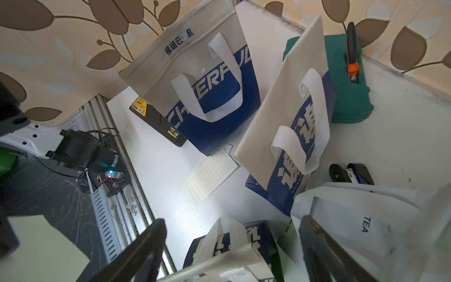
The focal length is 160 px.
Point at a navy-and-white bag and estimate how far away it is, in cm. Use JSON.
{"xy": [191, 74], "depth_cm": 26.7}
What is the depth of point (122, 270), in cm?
6.6
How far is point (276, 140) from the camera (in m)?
0.174
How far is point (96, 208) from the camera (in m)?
0.437
